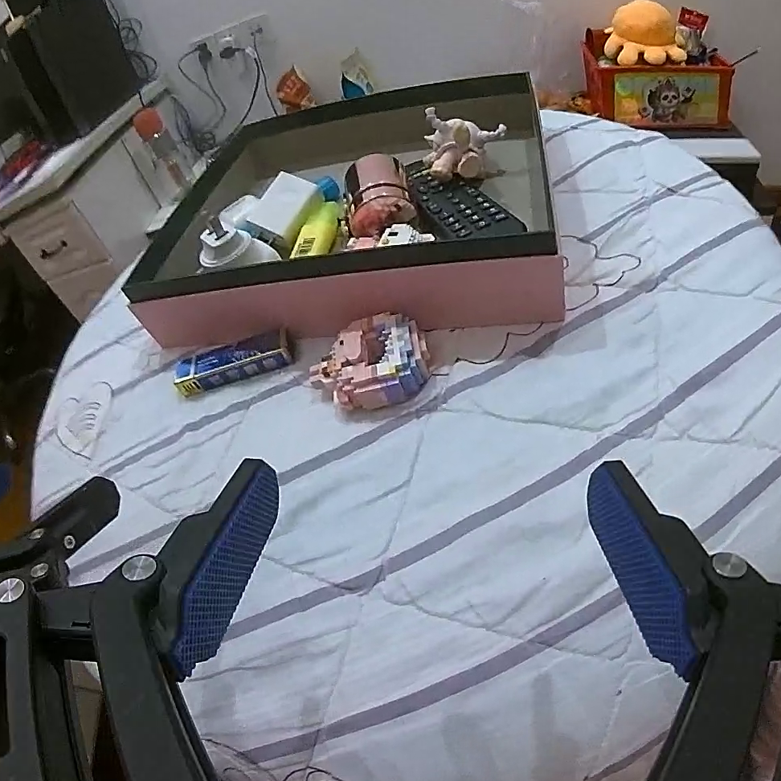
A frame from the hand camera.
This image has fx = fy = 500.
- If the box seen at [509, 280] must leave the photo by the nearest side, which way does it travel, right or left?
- right
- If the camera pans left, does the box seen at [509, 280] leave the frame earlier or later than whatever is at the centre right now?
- earlier
